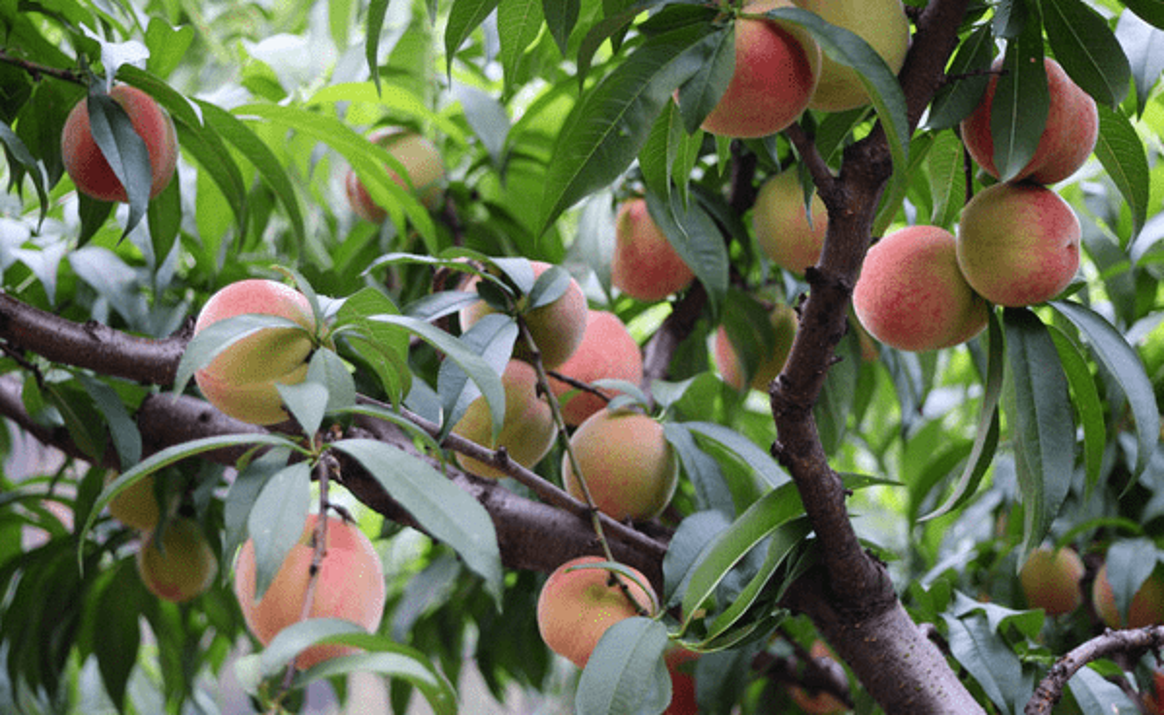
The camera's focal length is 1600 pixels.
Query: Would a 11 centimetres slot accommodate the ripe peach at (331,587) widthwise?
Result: Yep.
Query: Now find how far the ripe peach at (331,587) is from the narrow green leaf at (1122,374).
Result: 43.1 centimetres.
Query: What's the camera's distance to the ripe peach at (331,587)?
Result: 73.0 centimetres.
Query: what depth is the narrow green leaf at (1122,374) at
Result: 85.2 centimetres.
